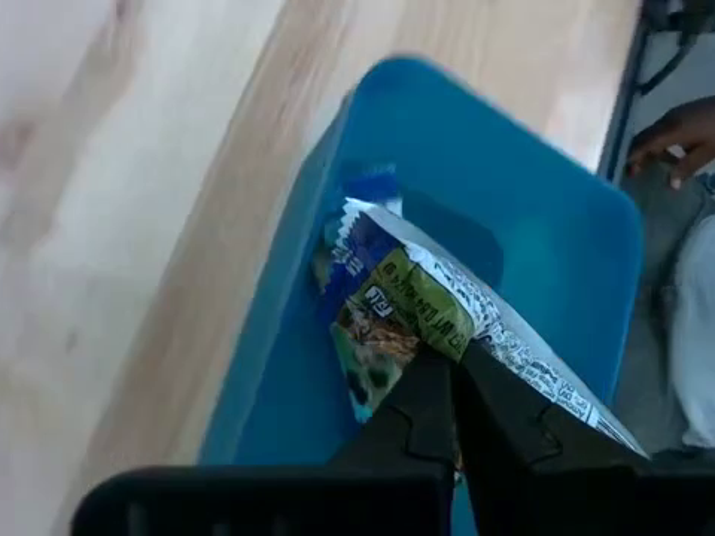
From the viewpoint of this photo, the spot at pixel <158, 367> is 18.1 cm away.
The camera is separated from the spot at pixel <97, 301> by 17.3 cm.
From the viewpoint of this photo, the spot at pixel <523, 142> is 16.9 cm away.
